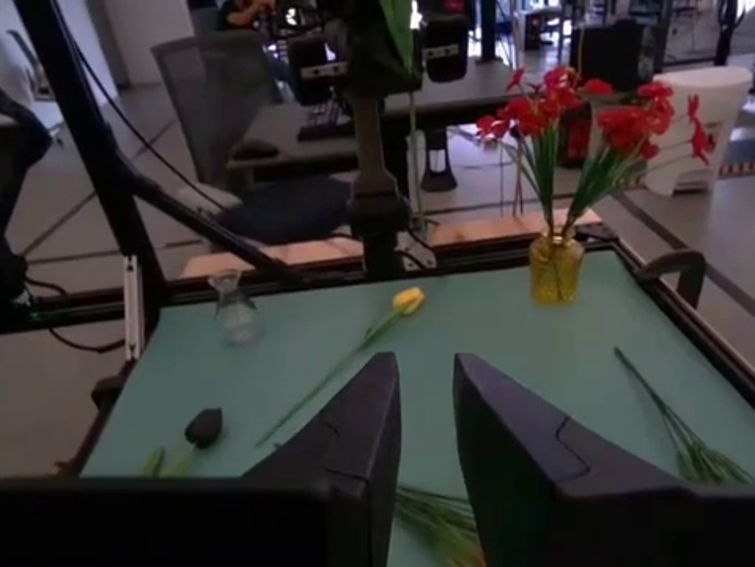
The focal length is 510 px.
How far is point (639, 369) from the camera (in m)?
0.59
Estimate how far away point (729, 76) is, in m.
2.64
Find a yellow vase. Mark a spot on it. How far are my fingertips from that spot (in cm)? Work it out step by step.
Where the fingertips would meet: at (430, 372), depth ≈ 10.9 cm
Yellow vase: at (556, 252), depth ≈ 69.2 cm
Ahead = object depth - fingertip depth = 69.2 - 10.9 = 58.3 cm
Right of the fingertips ≈ 22.7 cm
Down from the fingertips ≈ -6.2 cm
Straight-line distance = √(ahead² + right² + down²) = √(58.3² + 22.7² + (-6.2)²) = 62.9 cm
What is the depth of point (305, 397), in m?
0.61
